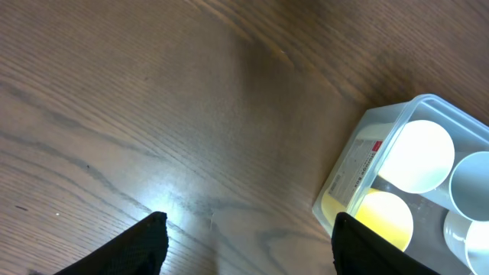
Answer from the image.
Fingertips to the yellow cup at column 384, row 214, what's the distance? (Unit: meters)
0.220 meters
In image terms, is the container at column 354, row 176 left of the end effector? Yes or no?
no
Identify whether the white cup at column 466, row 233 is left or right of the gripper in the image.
right
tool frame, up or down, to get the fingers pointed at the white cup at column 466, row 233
down
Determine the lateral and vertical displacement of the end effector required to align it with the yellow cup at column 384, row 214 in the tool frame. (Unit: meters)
right 0.144 meters, then down 0.111 meters
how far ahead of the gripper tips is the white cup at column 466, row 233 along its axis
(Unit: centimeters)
15.3 centimeters
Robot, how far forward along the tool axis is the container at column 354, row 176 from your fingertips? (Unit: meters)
0.151 meters
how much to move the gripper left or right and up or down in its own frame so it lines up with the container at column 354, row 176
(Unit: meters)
right 0.117 meters, then down 0.083 meters
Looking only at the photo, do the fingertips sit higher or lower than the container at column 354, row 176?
lower
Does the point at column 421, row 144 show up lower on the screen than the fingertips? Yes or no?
no
